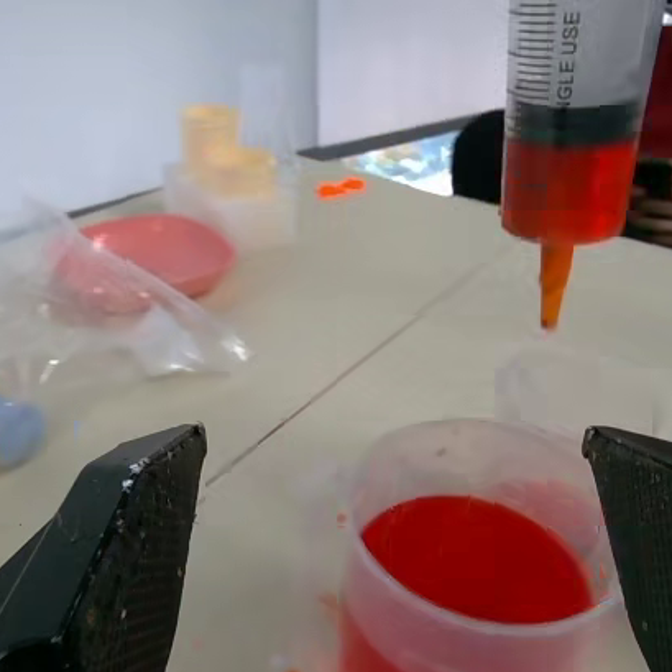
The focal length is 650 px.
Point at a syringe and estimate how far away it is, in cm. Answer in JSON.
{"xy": [579, 53], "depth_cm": 17.4}
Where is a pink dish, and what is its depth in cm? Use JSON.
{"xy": [199, 258], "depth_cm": 54.6}
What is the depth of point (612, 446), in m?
0.094
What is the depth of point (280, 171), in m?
0.599
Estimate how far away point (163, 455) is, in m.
0.084
